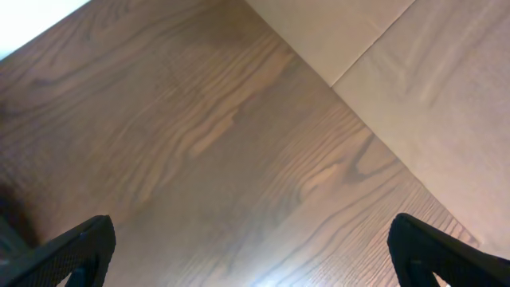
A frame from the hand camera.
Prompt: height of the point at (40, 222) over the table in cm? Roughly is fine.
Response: It's 0 cm up.

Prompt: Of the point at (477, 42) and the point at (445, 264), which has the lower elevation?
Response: It's the point at (477, 42).

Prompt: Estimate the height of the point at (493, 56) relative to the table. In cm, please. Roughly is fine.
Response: It's 25 cm up.

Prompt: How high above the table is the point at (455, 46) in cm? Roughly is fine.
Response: Its height is 23 cm.

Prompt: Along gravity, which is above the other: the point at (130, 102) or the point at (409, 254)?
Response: It's the point at (409, 254).

